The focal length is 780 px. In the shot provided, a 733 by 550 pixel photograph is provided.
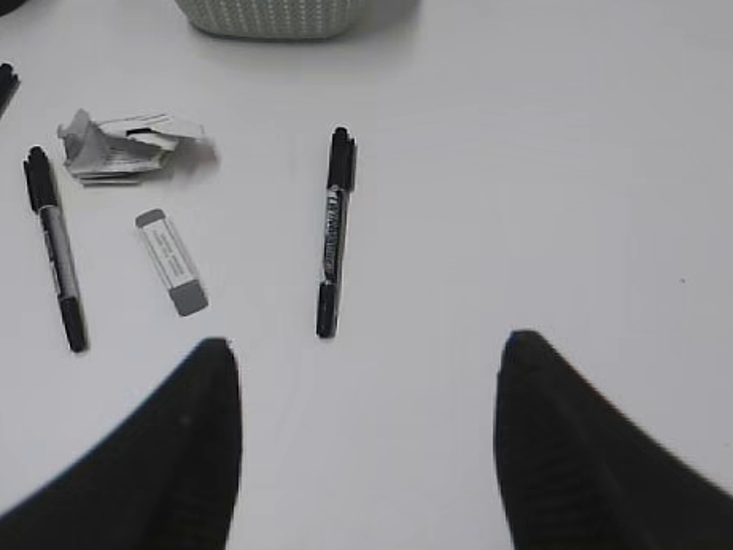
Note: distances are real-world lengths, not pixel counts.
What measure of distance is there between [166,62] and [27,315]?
0.638ft

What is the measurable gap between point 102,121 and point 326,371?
0.220m

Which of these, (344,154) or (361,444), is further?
(344,154)

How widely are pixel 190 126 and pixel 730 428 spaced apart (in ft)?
1.030

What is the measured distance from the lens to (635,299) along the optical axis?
39.4 cm

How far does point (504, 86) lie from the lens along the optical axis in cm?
48.5

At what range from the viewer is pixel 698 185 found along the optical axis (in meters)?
0.437

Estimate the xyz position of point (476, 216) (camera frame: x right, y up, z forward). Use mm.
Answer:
(60, 32, 425)

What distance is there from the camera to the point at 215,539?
106 millimetres

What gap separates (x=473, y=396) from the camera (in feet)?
1.195

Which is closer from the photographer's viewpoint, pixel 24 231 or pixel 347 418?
pixel 347 418

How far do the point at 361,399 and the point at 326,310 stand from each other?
0.048 metres

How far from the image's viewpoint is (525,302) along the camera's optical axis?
15.49 inches

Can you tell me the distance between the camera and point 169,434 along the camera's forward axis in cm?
9.0

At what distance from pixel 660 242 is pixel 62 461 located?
31.2cm

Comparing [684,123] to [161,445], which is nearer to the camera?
[161,445]

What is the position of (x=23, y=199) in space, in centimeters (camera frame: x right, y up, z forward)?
(-19.0, 4.2, 43.6)

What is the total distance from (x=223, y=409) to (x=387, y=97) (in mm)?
397

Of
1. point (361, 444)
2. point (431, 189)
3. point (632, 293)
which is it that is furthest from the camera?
point (431, 189)

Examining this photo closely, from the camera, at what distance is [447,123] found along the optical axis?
46.8 cm

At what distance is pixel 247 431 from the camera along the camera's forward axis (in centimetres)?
35.6

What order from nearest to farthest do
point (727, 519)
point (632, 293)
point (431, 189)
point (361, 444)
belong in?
1. point (727, 519)
2. point (361, 444)
3. point (632, 293)
4. point (431, 189)

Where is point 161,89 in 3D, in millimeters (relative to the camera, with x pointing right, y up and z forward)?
(-128, 116, 486)
